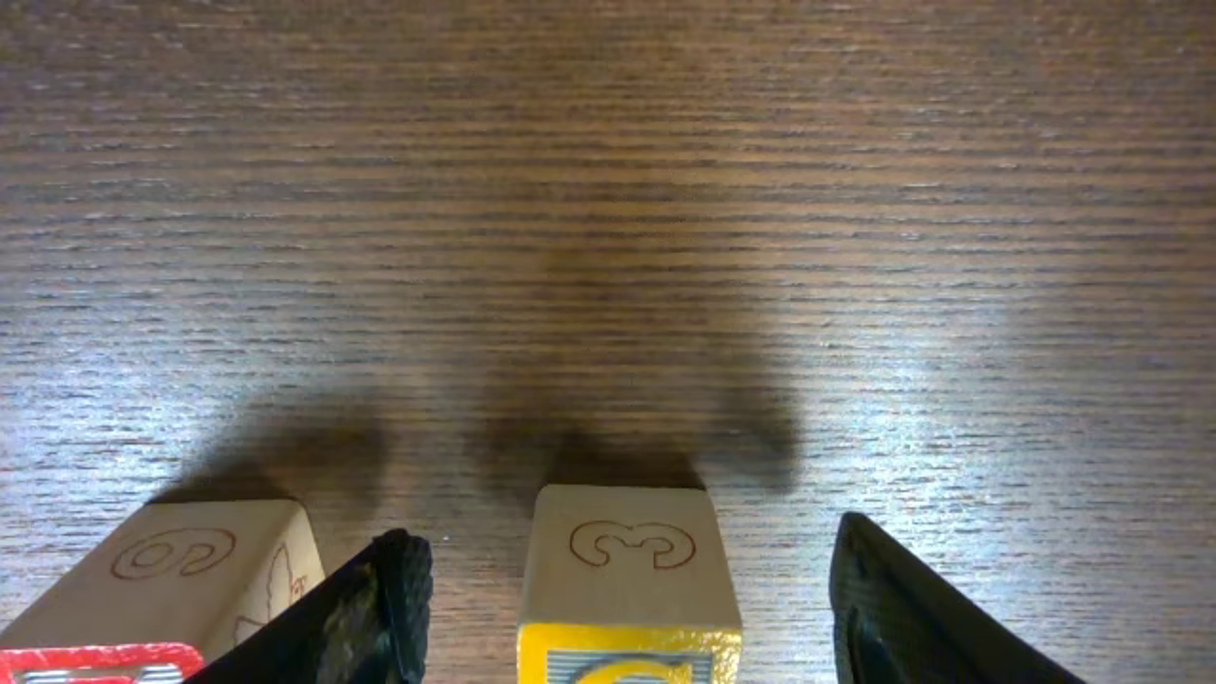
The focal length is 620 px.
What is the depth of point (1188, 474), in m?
0.105
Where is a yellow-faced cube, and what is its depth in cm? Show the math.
Location: (631, 610)
Endpoints: (525, 584), (730, 584)
Size in pixels = 730 - 525 = 205 px
Actual size: about 2.9 cm
Depth = focal length * actual size / size in pixels = 620 * 2.9 / 205 = 8.8 cm
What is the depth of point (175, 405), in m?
0.101
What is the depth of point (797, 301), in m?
0.093
